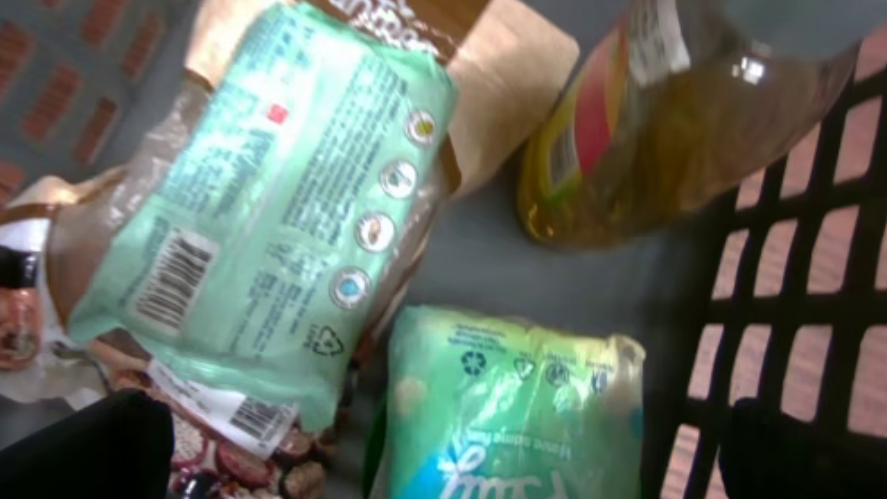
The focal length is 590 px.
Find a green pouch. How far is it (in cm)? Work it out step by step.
Position in the image: (248, 257)
Opposite edges: (197, 379), (338, 22)
Apparent size = sqrt((338 - 197)**2 + (379 - 22)**2) = 384 px
True size ~ 12.0 cm
Distance from the camera = focal length * true size / apparent size = 590 * 12.0 / 384 = 18.4 cm
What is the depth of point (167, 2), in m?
0.22
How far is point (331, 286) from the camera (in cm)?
17.7
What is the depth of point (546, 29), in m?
0.25
